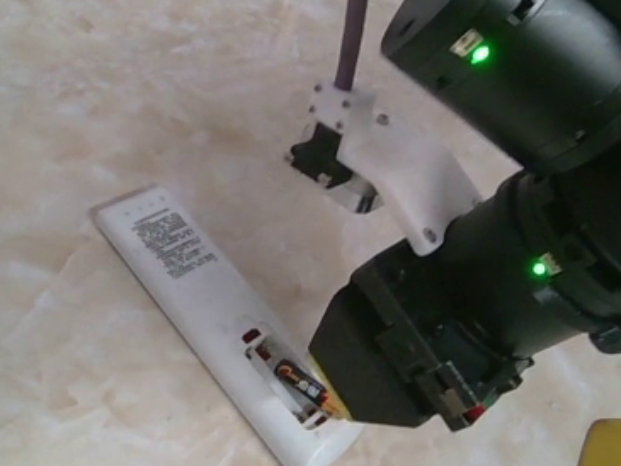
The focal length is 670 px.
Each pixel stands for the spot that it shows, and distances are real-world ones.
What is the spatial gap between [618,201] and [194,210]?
0.889 feet

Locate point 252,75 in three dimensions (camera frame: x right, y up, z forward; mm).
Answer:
(-46, 125, 524)

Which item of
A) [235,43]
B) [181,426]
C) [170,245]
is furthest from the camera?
[235,43]

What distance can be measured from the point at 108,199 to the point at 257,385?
0.479ft

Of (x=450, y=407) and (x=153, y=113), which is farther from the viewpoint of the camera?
(x=153, y=113)

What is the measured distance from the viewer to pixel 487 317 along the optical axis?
9.47 inches

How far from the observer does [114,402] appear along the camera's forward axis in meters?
0.324

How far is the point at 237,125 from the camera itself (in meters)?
0.481

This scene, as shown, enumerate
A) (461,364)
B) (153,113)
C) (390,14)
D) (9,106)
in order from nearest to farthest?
(461,364)
(9,106)
(153,113)
(390,14)

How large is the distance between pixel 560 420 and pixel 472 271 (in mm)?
244

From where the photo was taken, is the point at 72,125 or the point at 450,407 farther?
the point at 72,125

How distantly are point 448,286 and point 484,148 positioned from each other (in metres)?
0.366

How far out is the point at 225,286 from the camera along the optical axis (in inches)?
14.54

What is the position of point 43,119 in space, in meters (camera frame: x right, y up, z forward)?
(-0.171, 0.072, 0.410)

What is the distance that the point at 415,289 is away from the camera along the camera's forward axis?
245mm

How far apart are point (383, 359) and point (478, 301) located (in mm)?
46

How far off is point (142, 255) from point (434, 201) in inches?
6.84

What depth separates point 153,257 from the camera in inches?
14.30

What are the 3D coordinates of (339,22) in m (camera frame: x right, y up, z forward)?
(0.026, 0.196, 0.623)

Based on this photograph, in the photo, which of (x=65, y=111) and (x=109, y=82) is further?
(x=109, y=82)

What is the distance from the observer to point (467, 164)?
567 mm

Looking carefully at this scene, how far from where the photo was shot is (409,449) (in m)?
0.379

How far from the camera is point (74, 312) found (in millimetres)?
342
